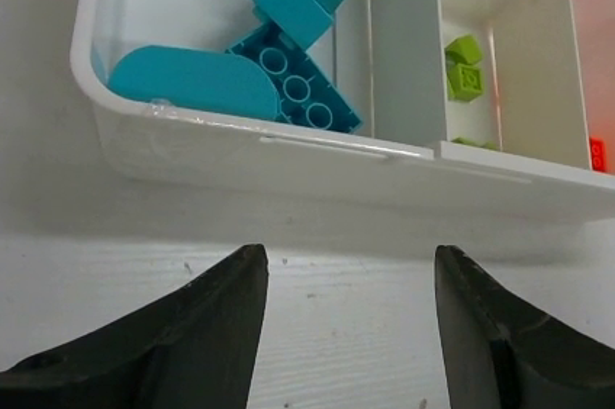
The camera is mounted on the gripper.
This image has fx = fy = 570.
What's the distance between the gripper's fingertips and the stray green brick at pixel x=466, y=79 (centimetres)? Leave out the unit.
19.6
